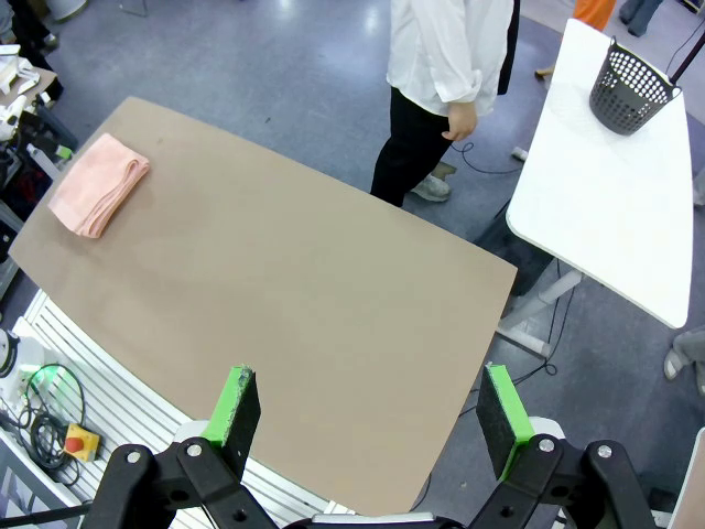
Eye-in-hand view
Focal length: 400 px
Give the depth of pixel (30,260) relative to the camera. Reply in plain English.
Roughly 31.5 in from the viewpoint.
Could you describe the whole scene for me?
A brown tabletop with a folded pink cloth in one corner fills the middle of the view, with two green-tipped gripper fingers at the bottom edge. A white table holding a dark perforated basket stands to the right, and a person in a white top and black trousers stands behind the brown surface. Cables and equipment, including a yellow box with a red button, sit on the left.
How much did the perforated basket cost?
The photo can't tell me that.
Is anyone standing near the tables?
Yes, someone is.
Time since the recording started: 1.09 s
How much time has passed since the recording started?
1.09 s
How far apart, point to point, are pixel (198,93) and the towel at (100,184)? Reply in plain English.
Looks like 62.1 in.
